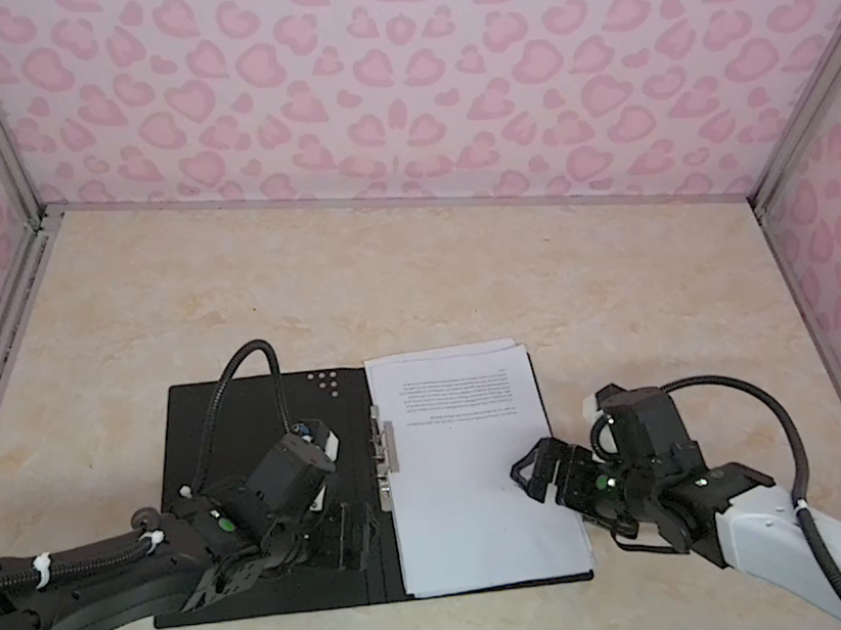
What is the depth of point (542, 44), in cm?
105.5
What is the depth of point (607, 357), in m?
1.05
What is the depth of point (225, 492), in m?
0.69
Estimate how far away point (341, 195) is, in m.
1.27
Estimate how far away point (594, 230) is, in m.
1.21
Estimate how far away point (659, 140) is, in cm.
118.2
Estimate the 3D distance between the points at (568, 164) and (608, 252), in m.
0.15
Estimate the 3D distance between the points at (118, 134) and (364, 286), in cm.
44.0
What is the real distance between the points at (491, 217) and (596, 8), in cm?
34.9
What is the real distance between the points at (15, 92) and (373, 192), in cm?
55.8
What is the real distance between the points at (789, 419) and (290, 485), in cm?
46.5
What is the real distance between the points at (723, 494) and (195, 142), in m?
0.86
